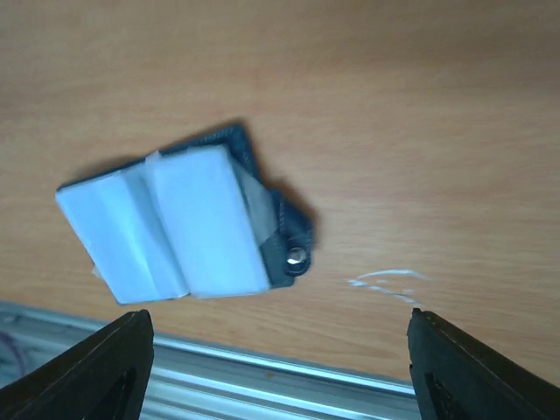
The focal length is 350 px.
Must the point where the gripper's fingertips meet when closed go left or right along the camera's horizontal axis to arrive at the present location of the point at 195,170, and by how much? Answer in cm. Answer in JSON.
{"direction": "left", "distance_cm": 4.8}

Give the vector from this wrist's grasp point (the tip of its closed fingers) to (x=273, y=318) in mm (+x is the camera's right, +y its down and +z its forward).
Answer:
(-3, 45, 148)

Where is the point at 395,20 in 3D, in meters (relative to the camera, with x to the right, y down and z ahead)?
(0.055, -0.086, 0.157)

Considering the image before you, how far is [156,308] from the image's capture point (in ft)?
0.890

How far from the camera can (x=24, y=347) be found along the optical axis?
13.45 inches

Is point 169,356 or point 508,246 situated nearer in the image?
point 508,246

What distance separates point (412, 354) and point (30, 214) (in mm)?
294

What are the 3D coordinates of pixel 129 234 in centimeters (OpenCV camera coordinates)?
(-9.9, 1.8, 23.0)

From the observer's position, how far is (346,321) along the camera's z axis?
0.228m

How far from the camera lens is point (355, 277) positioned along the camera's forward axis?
0.213 meters

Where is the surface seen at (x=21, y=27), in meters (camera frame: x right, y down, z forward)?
(-0.158, -0.111, 0.210)

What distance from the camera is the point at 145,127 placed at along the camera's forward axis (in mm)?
213

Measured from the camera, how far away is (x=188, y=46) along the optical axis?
0.187 meters

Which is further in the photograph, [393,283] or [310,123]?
[393,283]

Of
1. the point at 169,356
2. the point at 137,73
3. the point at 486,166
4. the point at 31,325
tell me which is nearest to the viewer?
the point at 486,166

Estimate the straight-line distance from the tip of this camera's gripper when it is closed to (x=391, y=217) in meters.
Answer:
0.119

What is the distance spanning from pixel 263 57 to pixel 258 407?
0.868ft

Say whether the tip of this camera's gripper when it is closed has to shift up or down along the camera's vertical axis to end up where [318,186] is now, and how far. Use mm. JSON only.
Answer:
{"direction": "up", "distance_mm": 46}

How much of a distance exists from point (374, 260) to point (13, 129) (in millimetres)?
263

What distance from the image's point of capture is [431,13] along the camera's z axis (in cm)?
15.3

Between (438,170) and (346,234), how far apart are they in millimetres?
62

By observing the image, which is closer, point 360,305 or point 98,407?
point 98,407

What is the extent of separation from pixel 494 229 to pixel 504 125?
2.15 inches

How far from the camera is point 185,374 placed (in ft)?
0.957

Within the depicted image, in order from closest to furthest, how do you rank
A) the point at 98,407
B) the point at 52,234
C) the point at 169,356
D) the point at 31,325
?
the point at 98,407, the point at 52,234, the point at 169,356, the point at 31,325

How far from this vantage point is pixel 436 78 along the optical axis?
162 mm

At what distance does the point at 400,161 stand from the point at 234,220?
99 mm
